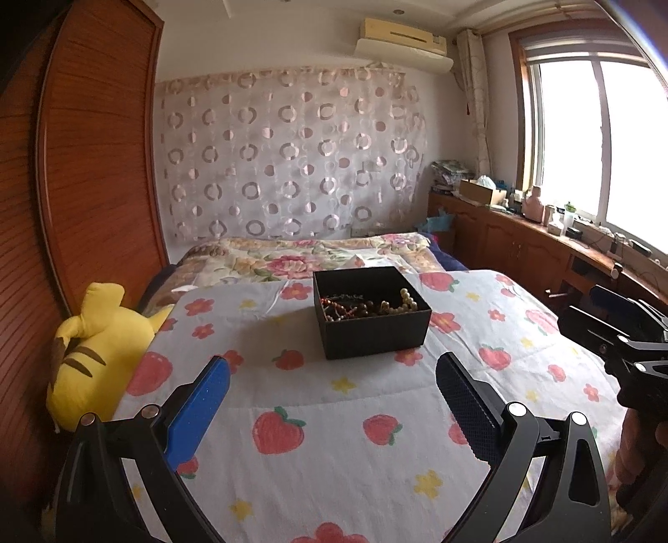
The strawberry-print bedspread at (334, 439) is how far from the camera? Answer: roughly 20.0 centimeters
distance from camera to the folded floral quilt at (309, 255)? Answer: roughly 131.8 centimeters
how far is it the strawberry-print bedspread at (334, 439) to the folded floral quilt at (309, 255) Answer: roughly 116.0 centimeters
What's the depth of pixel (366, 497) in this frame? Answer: roughly 14.8 centimeters
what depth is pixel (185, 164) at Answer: roughly 169.4 centimeters
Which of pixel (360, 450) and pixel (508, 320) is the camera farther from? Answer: pixel (508, 320)
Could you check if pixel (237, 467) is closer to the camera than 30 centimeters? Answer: yes
